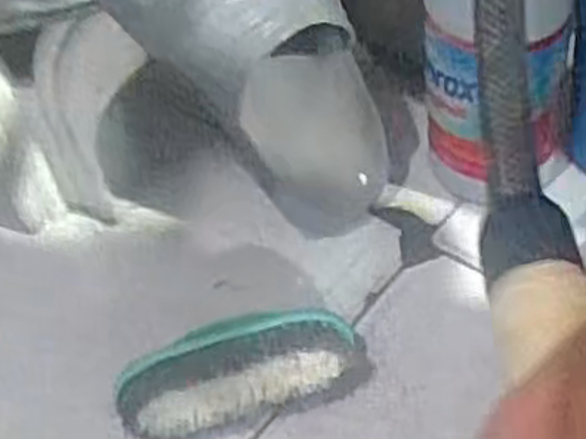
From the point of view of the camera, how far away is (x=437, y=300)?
614 millimetres

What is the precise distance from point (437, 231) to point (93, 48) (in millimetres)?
232

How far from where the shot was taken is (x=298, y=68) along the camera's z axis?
580 mm

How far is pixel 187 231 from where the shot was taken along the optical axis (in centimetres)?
65.3

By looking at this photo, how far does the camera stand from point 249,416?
56.9 centimetres

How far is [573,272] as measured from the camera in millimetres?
283

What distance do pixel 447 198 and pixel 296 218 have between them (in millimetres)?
100

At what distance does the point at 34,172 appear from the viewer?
2.206ft

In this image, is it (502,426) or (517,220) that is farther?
(517,220)

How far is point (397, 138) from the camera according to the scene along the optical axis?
0.619m

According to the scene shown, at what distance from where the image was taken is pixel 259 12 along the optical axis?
529 millimetres

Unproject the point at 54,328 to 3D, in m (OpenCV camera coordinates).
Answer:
(-0.143, 0.069, 0.632)

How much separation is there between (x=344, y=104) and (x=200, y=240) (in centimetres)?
13.2

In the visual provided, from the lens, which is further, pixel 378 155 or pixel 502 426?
pixel 378 155

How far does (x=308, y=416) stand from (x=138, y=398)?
0.317 feet

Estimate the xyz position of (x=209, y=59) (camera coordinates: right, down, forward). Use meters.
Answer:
(-0.044, -0.088, 0.576)

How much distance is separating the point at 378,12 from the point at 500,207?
0.185m

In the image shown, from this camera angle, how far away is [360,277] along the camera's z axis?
632 mm

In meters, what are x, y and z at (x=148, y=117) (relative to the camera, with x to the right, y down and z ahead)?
(-0.084, -0.060, 0.627)

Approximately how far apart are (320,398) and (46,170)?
237mm

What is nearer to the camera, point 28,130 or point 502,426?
point 502,426
